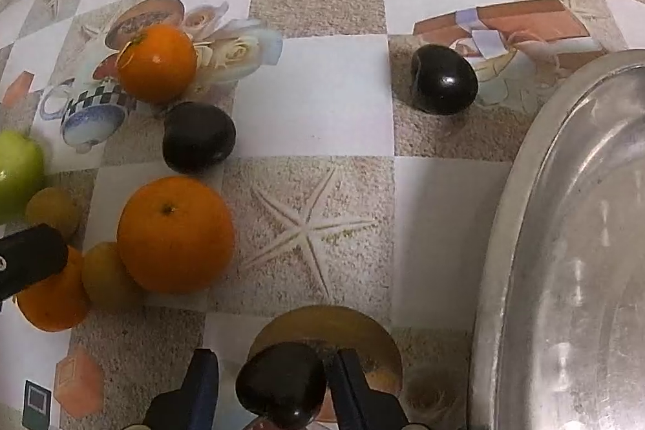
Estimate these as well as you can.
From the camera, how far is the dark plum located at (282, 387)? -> roughly 11.3 centimeters
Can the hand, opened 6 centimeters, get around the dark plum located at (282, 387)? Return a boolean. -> true
